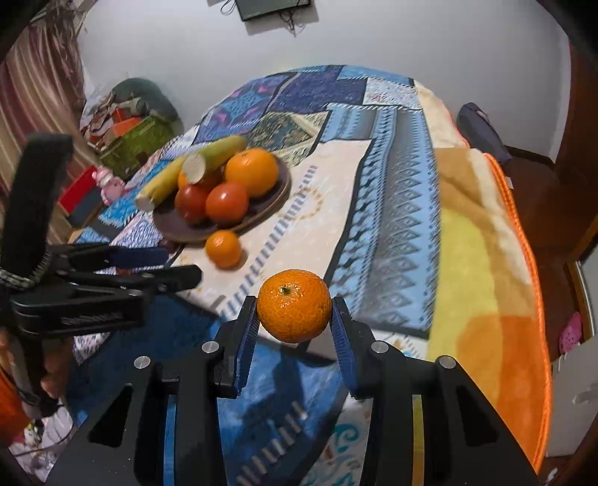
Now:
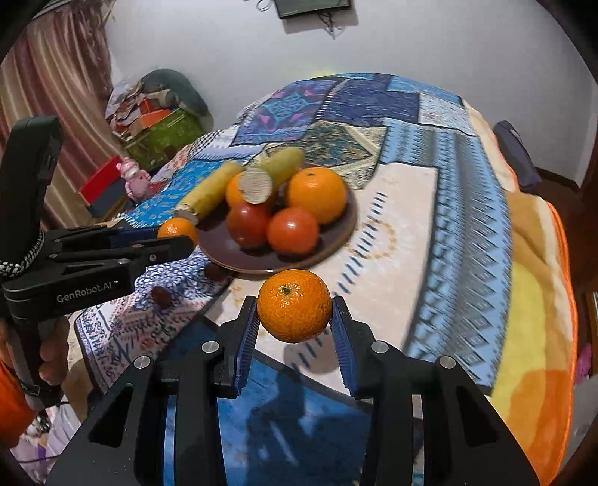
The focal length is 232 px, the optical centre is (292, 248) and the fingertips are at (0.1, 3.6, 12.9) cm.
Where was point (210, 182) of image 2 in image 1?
[164, 173]
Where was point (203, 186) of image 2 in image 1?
[158, 177]
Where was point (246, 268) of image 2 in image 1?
[192, 239]
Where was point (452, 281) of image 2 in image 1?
[372, 229]
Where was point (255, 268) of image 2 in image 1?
[198, 238]
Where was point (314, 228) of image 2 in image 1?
[245, 198]
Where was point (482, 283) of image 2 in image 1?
[405, 228]
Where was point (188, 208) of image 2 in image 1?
[145, 195]
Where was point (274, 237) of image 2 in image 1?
[210, 208]
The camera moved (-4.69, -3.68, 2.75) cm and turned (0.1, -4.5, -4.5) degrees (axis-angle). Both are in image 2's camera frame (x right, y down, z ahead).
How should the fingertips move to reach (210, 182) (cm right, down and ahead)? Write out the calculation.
Match in image 1: (164, 173)
Lens distortion: too large to triangulate
Depth ≈ 26.4 cm
Right of the camera ≈ -10.0 cm
Down from the camera ≈ -8.1 cm
Offset = (right, down, depth) − fingertips = (-10.0, -8.1, 26.4) − (0.1, 3.6, 12.9) = (-10.1, -11.7, 13.5) cm
Between the fingers? no
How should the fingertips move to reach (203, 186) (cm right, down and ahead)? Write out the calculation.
Match in image 1: (158, 177)
Lens distortion: too large to triangulate
Depth ≈ 25.9 cm
Right of the camera ≈ -10.8 cm
Down from the camera ≈ -7.4 cm
Offset = (right, down, depth) − fingertips = (-10.8, -7.4, 25.9) − (0.1, 3.6, 12.9) = (-10.9, -11.0, 13.0) cm
Between the fingers? no
